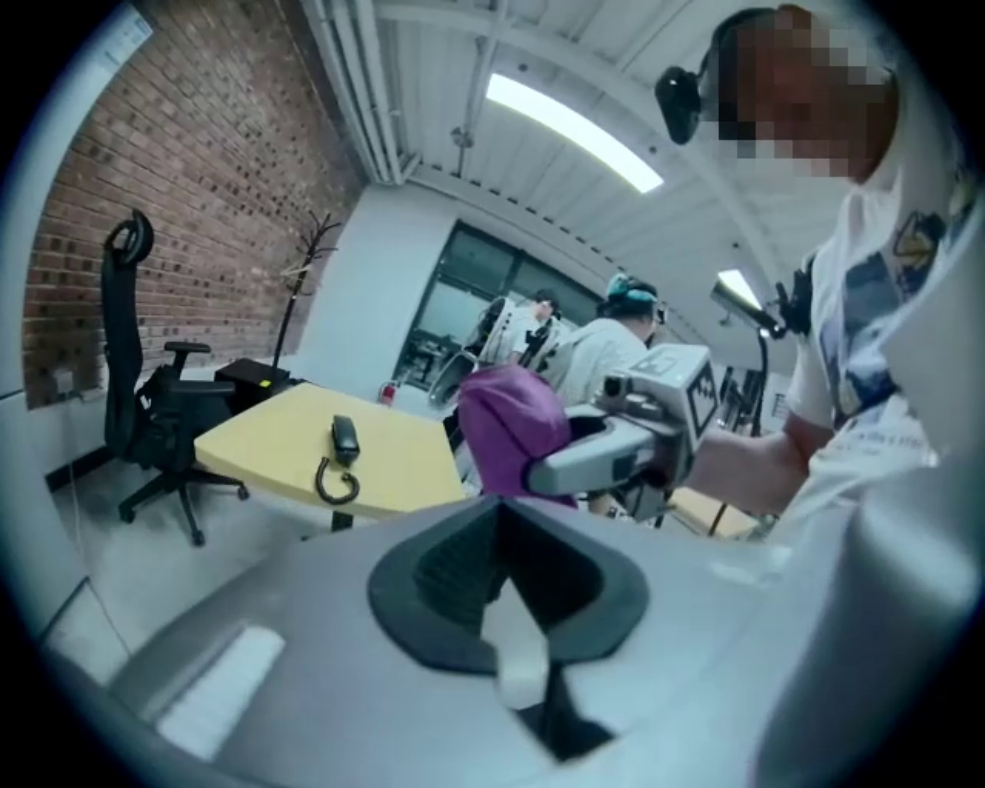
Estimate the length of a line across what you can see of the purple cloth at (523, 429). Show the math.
Real size ~ 6.9 cm
Edges: (470, 447), (565, 415)
Size in the image = sqrt((565 - 470)**2 + (447 - 415)**2) = 100 px
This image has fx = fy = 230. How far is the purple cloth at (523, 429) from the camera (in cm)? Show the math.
Distance = focal length * real size / size in the image = 230 * 6.9 / 100 = 15.9 cm
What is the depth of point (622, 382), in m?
0.202
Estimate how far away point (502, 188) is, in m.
2.012
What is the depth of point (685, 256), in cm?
174.6
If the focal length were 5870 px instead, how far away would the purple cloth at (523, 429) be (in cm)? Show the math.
Distance = focal length * real size / size in the image = 5870 * 6.9 / 100 = 405.0 cm
